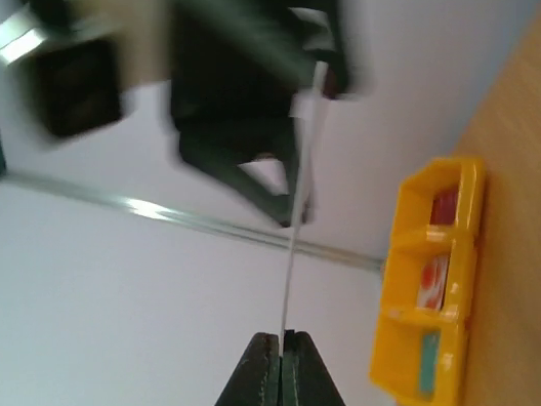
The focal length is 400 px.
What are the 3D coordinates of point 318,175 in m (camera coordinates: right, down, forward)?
(0.103, -0.058, 0.864)

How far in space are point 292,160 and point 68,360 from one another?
684 mm

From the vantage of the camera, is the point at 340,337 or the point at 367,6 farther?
the point at 340,337

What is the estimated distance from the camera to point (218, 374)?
72.2cm

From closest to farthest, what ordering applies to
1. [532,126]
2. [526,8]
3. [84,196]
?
[532,126] → [526,8] → [84,196]

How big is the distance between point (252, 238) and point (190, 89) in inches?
31.79

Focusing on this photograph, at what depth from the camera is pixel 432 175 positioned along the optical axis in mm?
659

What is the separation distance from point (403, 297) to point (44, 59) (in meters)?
0.663

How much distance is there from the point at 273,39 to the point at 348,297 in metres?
0.863

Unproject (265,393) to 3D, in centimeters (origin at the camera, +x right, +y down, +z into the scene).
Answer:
(-0.1, 3.3, 6.9)

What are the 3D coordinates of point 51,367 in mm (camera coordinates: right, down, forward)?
(-371, 279, 675)

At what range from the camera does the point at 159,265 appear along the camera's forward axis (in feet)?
2.880

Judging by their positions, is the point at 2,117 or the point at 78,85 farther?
the point at 2,117

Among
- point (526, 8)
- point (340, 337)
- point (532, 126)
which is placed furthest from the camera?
point (340, 337)

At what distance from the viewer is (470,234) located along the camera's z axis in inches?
21.92

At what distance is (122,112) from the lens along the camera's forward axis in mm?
181

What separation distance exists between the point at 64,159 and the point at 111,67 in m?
0.864

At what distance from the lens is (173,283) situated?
851 mm

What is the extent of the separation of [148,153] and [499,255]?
2.293ft

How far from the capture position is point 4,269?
79.3 centimetres

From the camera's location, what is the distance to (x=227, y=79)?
18.8 cm

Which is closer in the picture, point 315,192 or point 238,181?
point 238,181

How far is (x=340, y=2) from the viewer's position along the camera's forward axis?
141 mm
